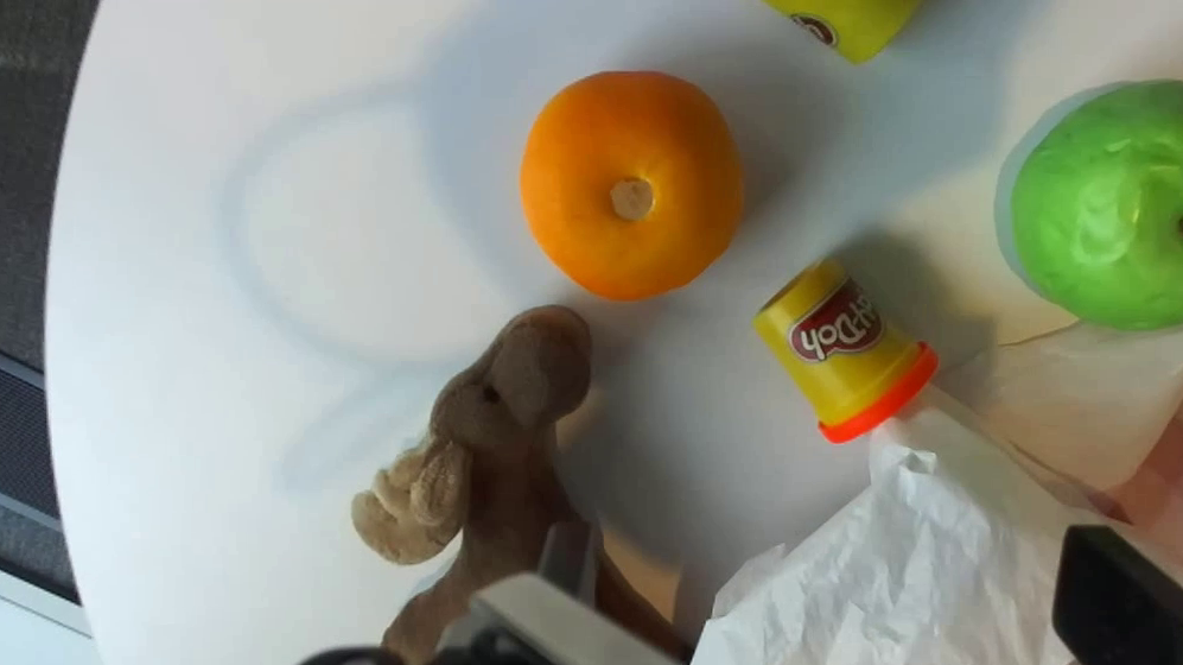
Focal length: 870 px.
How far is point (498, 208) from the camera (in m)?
0.338
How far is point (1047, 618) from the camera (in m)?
0.239
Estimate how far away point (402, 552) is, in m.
0.330
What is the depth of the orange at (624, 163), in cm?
27.9
